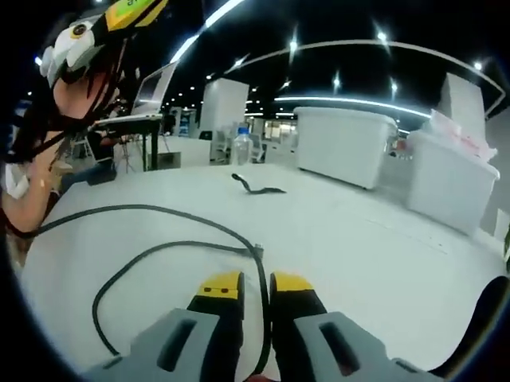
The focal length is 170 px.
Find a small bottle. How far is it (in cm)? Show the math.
Location: (243, 145)
Edges: (233, 145), (252, 147)
Size in the image = √((252 − 233)² + (147 − 145)²) = 19 px
Physical size ≈ 5.5 cm
Depth = focal length × physical size / size in the image = 170 × 5.5 / 19 = 49.2 cm
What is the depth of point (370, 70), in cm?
237.7
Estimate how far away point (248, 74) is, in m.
4.045
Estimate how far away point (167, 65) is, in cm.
47.6
